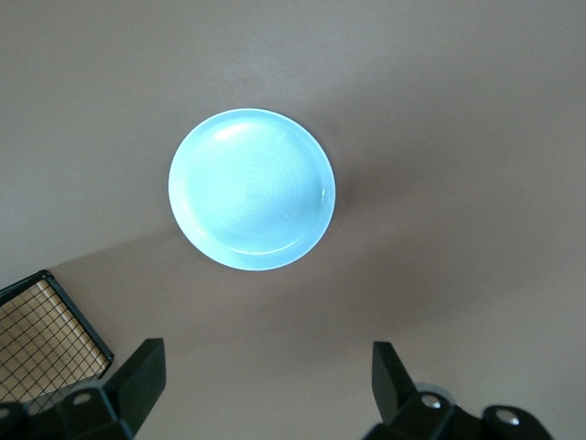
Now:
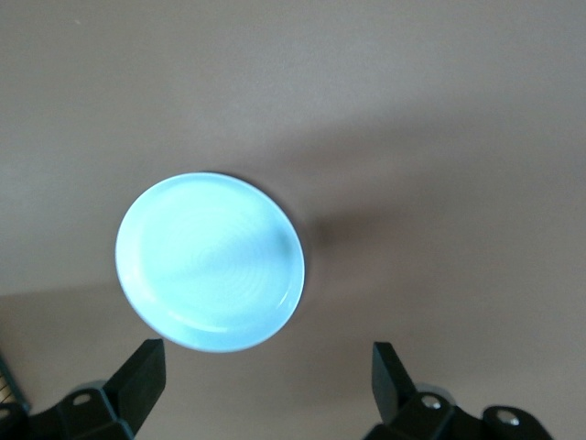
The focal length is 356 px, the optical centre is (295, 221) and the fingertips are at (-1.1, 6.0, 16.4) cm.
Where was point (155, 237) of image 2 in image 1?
[201, 176]
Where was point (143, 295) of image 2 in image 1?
[198, 231]
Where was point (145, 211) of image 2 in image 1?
[191, 152]
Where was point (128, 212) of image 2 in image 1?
[175, 155]
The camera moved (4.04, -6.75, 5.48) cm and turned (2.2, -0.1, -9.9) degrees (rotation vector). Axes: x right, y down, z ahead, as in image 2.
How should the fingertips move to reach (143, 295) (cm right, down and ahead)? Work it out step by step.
Same point in image 1: (198, 231)
Lens distortion: small
With the camera's turn undone = (198, 231) rotated by (-2.2, 0.1, 9.9) degrees = (197, 228)
Disparity in y = 228 − 295 = -67 px
Pixels from centre = 228 − 221 = 7 px
Depth = (focal length × move down − pixels from centre × move ahead) / disparity = (356 × (-6.75) − 7 × 5.48) / (-67) = (-2403 − 38.36) / (-67) = -2441.36 / (-67) = 36.4 cm
Right of the camera ≈ -15.7 cm
Down from the camera ≈ 7.7 cm
From the fingertips = (right, down, depth) − fingertips = (-15.7, 7.7, 36.4) − (-1.1, 6.0, 16.4) = (-14.6, 1.7, 20.0) cm
If I closed now, would that point be between the fingertips? no
